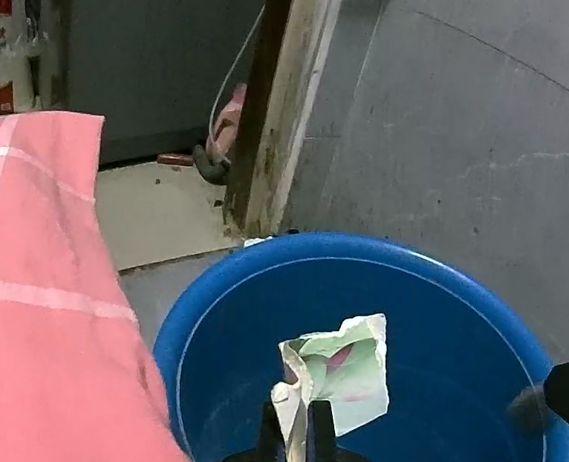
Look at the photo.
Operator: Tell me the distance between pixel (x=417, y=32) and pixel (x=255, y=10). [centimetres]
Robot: 49.8 cm
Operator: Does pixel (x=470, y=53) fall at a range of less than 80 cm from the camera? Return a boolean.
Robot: true
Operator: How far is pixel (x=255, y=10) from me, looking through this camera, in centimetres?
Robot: 103.2 cm
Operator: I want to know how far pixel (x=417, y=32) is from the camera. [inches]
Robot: 26.9 in
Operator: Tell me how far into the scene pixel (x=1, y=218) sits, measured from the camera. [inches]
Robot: 6.2 in
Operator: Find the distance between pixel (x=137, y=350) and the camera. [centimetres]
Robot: 13.8 cm
